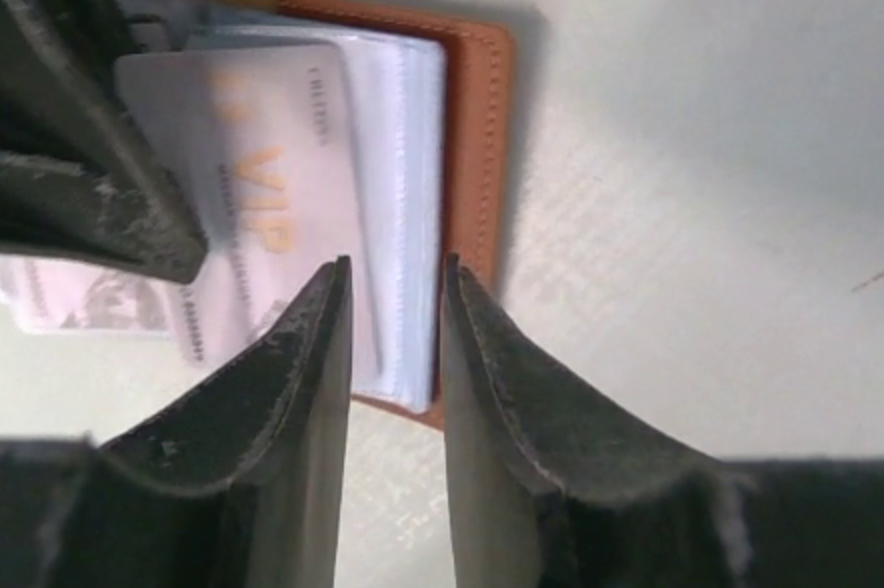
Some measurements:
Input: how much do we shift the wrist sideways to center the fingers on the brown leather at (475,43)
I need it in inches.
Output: Right: 0.6 in
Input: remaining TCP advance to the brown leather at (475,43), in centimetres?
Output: 5.4 cm
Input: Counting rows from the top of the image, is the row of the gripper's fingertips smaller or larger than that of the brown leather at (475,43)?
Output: Larger
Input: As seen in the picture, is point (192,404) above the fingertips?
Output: No
